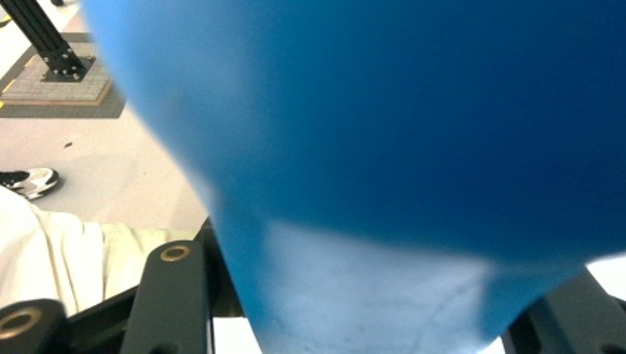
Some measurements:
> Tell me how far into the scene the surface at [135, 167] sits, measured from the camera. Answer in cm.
138.1
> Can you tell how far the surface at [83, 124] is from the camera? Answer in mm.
1529
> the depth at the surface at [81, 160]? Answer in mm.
1398
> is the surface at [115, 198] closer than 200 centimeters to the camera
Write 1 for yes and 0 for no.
1
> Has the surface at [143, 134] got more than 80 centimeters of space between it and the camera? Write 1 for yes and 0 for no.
1
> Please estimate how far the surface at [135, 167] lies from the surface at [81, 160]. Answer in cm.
24.8
